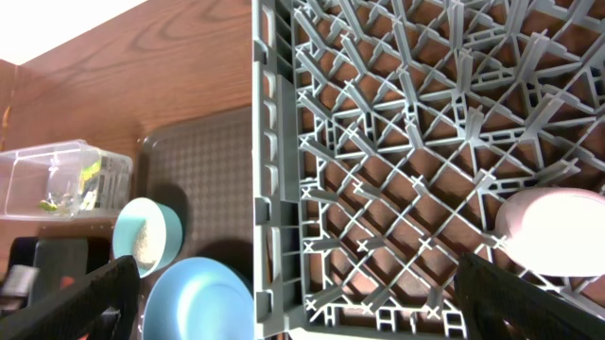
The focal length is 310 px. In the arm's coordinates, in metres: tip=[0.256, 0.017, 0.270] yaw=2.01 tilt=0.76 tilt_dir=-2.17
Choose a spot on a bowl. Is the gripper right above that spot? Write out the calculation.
Bowl: pixel (200, 303)
Going straight down, the gripper lands at: (410, 247)
Error right in the image ≈ -0.295 m
Error up in the image ≈ -0.087 m
Image right, in the arm's axes = (cos(yaw), sin(yaw)) = (cos(2.01), sin(2.01)) = (-0.425, 0.905)
Image up, in the arm's axes = (-sin(yaw), cos(yaw)) = (-0.905, -0.425)
Move = error right * image right + error up * image up = -0.295 * (-0.425, 0.905) + (-0.087) * (-0.905, -0.425) = (0.204, -0.230) m
New position = tip + move = (0.256, 0.017) + (0.204, -0.230) = (0.460, -0.213) m
Distance to move = sqrt(0.204^2 + (-0.230)^2) = 0.307 m
Lined up (within 0.02 m)? 0.307 >= 0.02, so no
